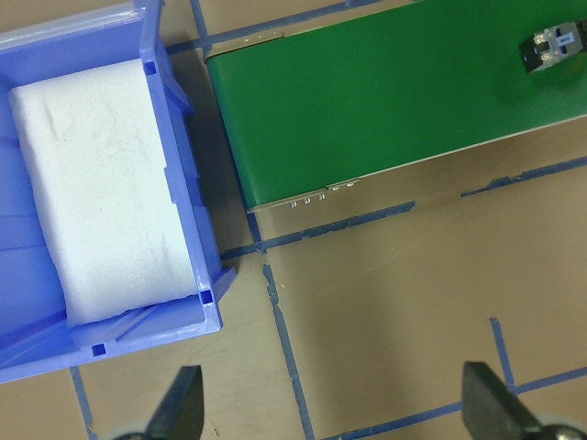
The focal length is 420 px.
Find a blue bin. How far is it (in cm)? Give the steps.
Position in the image: (38, 343)
Edge pixels: (44, 25), (123, 354)
Size in the image = √((123 − 44)² + (354 − 25)²) = 338 px
Actual size ≈ 31.4 cm
Distance from the camera = focal length × actual size ÷ size in the image = 420 × 31.4 ÷ 338 = 39.0 cm
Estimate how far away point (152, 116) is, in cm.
45.1
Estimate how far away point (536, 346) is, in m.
0.495
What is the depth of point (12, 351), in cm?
37.6
